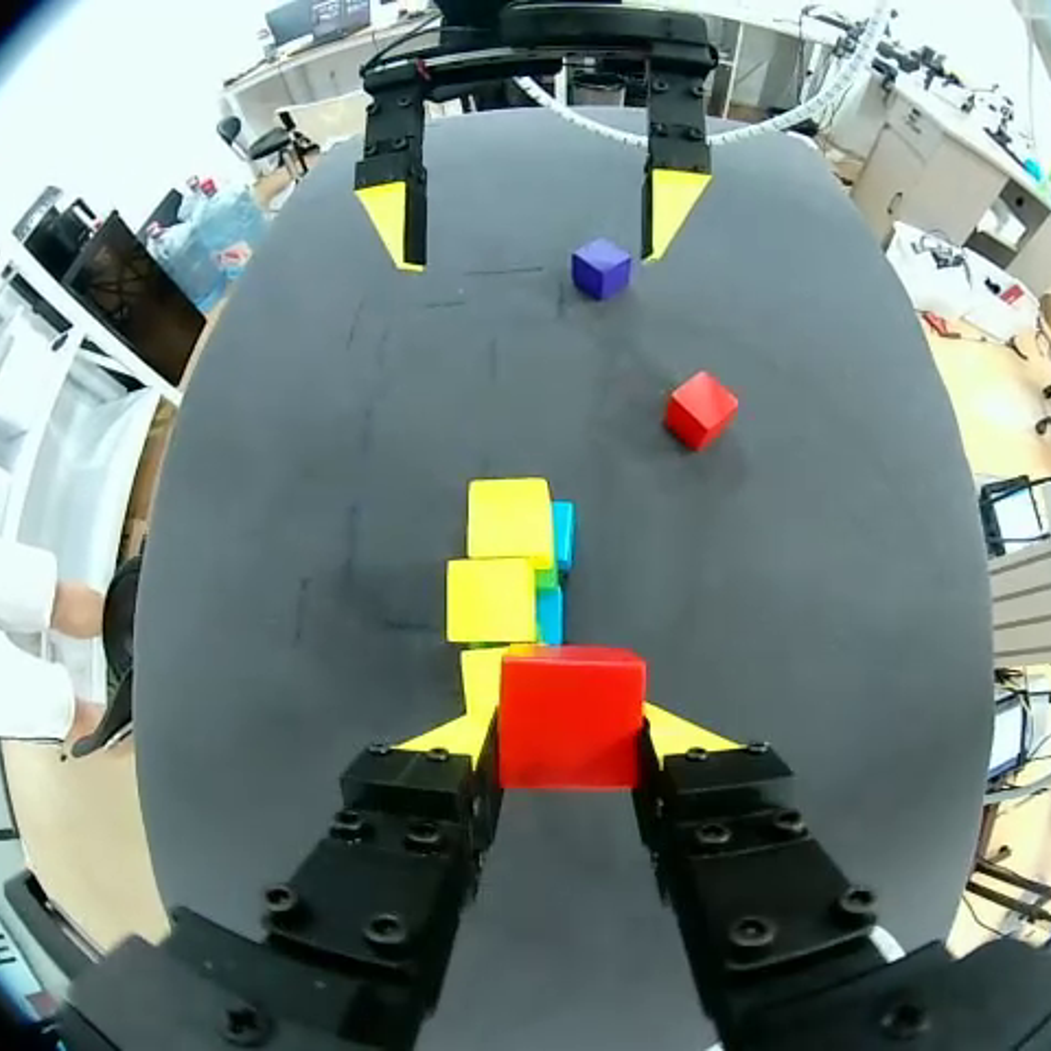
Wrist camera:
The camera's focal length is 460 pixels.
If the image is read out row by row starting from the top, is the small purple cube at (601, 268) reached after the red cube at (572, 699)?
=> no
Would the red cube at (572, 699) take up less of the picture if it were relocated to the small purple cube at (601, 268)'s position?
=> yes
